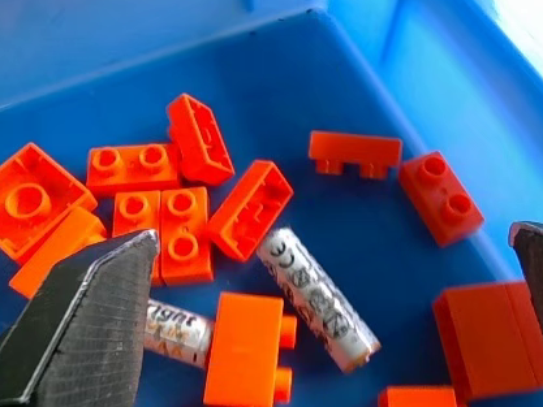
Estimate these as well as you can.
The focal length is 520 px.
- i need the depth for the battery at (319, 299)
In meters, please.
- I'd estimate 0.147m.
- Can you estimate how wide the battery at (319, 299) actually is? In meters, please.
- The battery at (319, 299): about 0.013m.
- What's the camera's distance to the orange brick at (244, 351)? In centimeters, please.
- It's roughly 13.9cm from the lens.
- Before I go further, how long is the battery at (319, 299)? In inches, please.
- around 1.8in
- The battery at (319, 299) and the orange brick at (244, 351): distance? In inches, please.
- approx 1.0in
